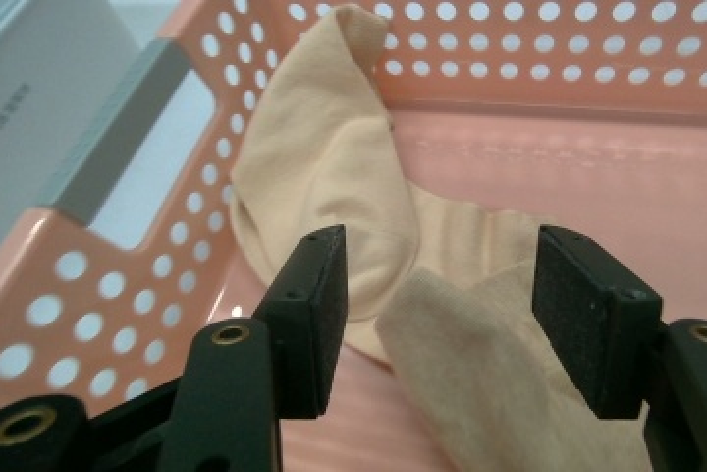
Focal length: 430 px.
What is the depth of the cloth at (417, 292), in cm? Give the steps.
Real size ≈ 8.9 cm
Opposite edges: (351, 344), (518, 215)
Size in the image = √((518 − 351)² + (344 − 215)²) = 211 px
Distance = focal length × real size / size in the image = 430 × 8.9 / 211 = 18.1 cm
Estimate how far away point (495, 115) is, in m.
0.225
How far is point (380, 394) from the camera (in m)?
0.165
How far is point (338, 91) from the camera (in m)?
0.198
